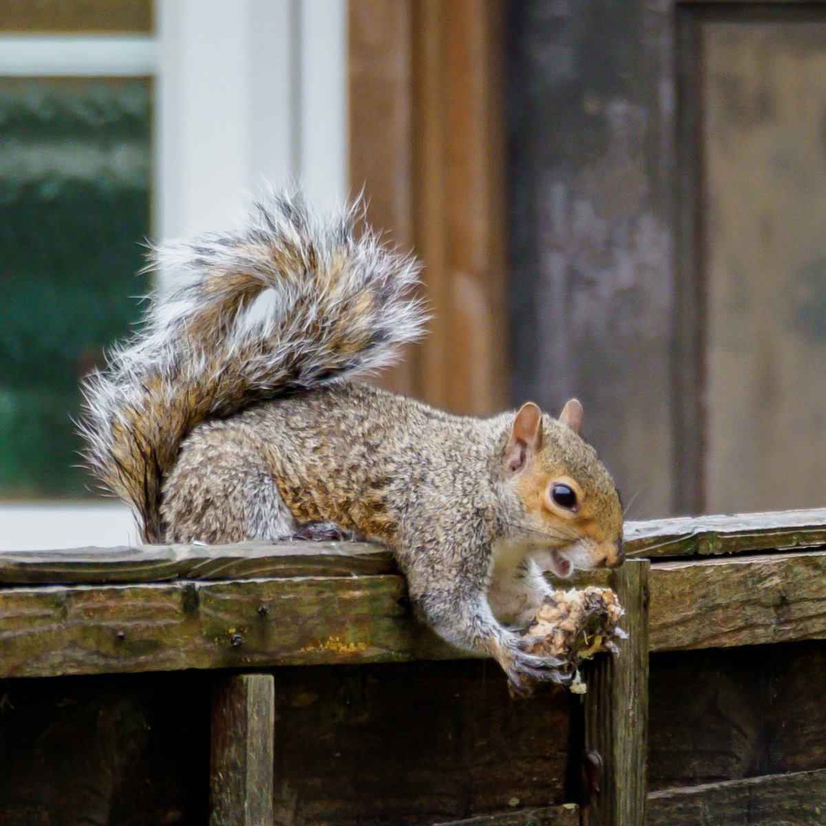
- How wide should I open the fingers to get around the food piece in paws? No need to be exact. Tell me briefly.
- Close to 32 mm.
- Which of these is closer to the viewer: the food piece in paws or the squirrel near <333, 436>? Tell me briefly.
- The food piece in paws.
